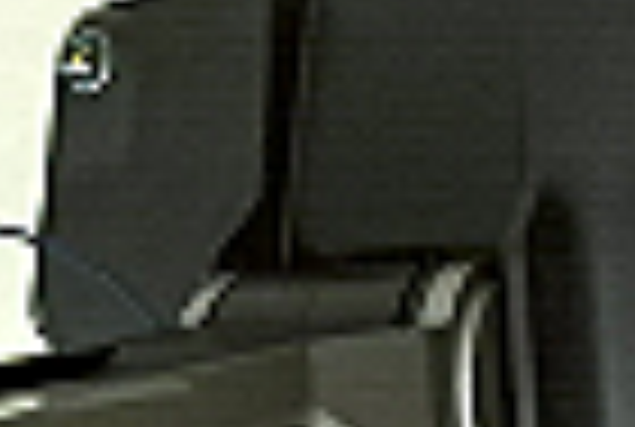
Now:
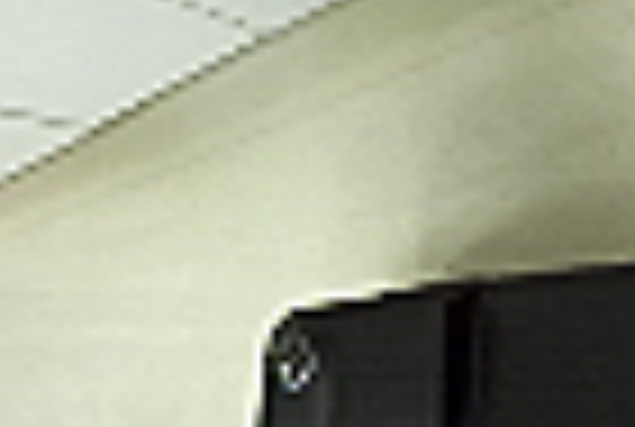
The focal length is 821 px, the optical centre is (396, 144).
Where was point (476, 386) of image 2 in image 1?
[305, 64]
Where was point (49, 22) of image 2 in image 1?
out of view
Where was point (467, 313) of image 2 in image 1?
out of view
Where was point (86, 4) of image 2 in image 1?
out of view
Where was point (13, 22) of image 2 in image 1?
out of view
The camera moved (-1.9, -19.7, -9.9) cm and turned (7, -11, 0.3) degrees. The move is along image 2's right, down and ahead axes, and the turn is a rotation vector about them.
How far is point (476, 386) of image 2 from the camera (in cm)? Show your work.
In image 1: (305, 64)
Lens distortion: small
Corrected for the turn = (305, 64) rotated by (-7, 11, -0.3) degrees = (463, 165)
Disparity in y = 165 - 386 = -221 px
Pixels from centre = 165 - 144 = 21 px
Depth = (focal length · move down - pixels from centre · move ahead) / disparity = (821 · (-19.7) - 21 · (-9.9)) / (-221) = (-16173.7 - (-207.9)) / (-221) = -15965.8 / (-221) = 72.2 cm
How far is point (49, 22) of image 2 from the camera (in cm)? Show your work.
In image 1: out of view, so can't triangulate
Depth ≈ 110.7 cm
